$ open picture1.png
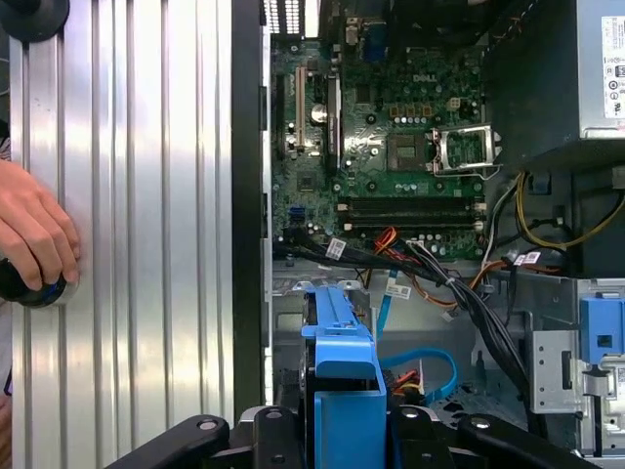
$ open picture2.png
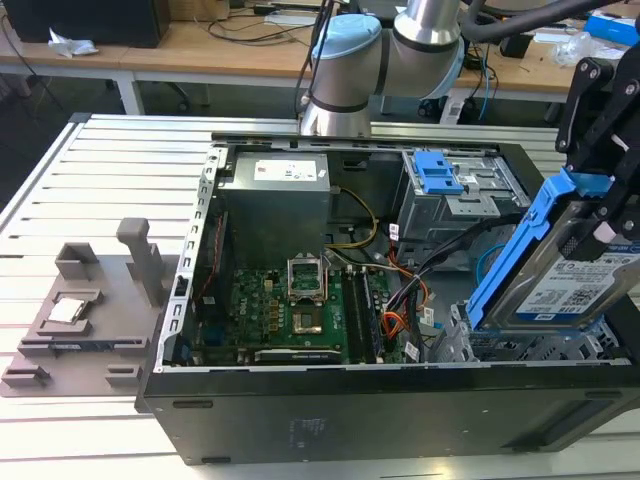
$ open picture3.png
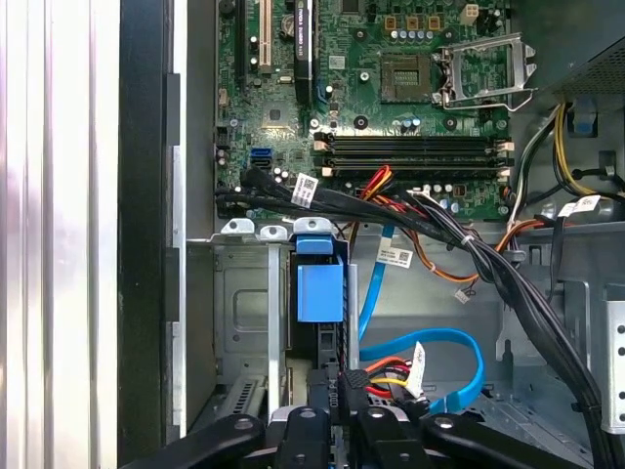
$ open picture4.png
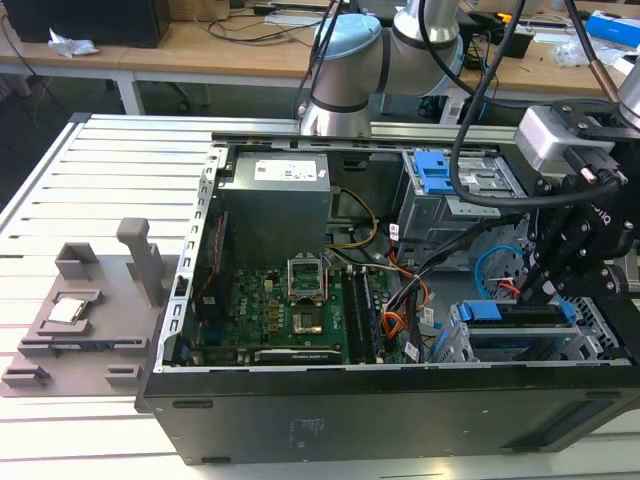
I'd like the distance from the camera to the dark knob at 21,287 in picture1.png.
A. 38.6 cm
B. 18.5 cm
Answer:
A
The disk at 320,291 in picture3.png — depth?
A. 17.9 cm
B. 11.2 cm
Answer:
A
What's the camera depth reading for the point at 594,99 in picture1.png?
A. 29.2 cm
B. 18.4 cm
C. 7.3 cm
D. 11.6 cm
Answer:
A
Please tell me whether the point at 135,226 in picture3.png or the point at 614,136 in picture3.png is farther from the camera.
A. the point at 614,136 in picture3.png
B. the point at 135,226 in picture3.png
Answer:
A
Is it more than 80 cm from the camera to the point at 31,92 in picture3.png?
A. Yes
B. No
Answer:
B
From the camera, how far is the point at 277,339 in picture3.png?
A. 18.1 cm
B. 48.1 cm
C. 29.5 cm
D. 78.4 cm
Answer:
A
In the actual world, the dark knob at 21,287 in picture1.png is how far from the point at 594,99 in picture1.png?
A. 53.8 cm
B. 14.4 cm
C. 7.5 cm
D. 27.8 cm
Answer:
A
